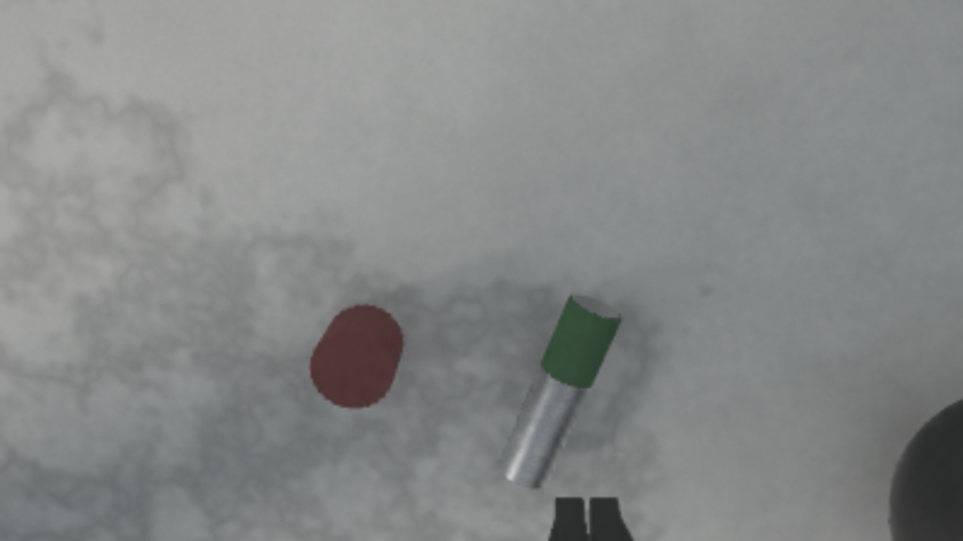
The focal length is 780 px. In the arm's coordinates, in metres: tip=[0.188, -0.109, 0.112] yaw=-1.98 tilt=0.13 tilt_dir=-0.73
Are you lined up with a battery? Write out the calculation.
Battery: pixel (559, 391)
Where the gripper would land: (559, 384)
Error right in the picture ≈ 0.001 m
Error up in the picture ≈ -0.002 m
Picture right, in the arm's axes = (cos(yaw), sin(yaw)) = (cos(-1.98), sin(-1.98)) = (-0.398, -0.917)
Picture up, in the arm's axes = (-sin(yaw), cos(yaw)) = (0.917, -0.398)
Move = error right × picture right + error up × picture up = 0.001 × (-0.398, -0.917) + (-0.002) × (0.917, -0.398) = (-0.002, 0.000) m
Goal = tip + move = (0.188, -0.109) + (-0.002, 0.000) = (0.186, -0.109) m
Length of the move = √((-0.002)² + 0.000²) = 0.002 m
Lined up (within 0.02 m)? 0.002 < 0.02, so yes
